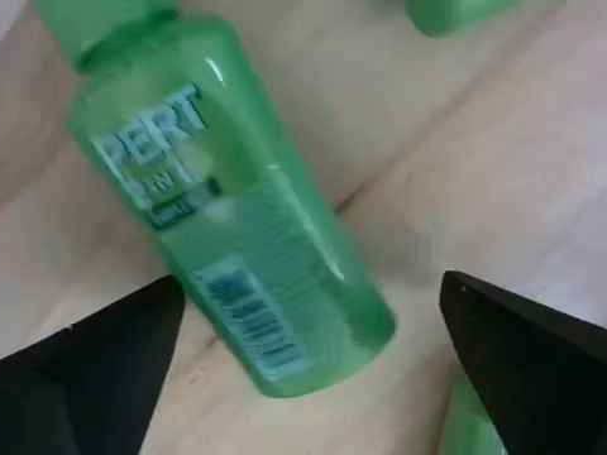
Prompt: Is the gripper currently to the right of the bright green bottle at column 233, row 216, so that it must move left?
Response: Yes

Prompt: Which vertical adjustment, up or down in the camera picture, aims the jaws straight at the bright green bottle at column 233, row 216?
Response: Up

Prompt: Depth estimate for the bright green bottle at column 233, row 216, please.
Response: 78mm

